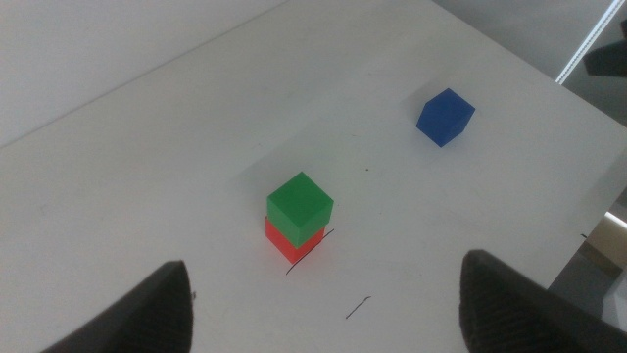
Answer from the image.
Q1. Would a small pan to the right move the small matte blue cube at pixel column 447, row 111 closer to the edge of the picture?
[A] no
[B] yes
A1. A

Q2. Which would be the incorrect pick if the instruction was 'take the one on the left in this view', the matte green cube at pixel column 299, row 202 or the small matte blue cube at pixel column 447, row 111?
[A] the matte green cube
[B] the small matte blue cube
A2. B

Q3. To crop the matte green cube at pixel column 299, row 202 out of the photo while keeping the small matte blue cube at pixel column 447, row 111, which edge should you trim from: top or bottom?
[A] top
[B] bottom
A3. B

